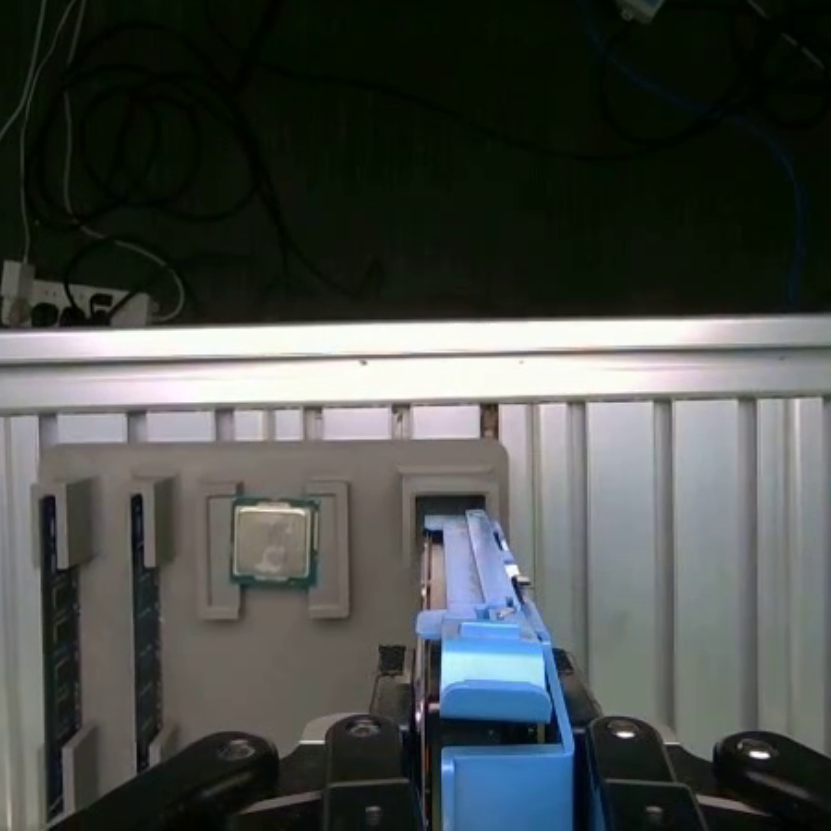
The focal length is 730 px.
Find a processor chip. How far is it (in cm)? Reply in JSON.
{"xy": [272, 541], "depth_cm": 31.1}
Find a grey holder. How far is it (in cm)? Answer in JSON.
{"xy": [364, 479], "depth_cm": 32.1}
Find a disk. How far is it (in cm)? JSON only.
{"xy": [475, 571], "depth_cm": 18.6}
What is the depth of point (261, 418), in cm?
32.8
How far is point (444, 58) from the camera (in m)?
1.150
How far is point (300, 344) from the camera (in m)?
0.328
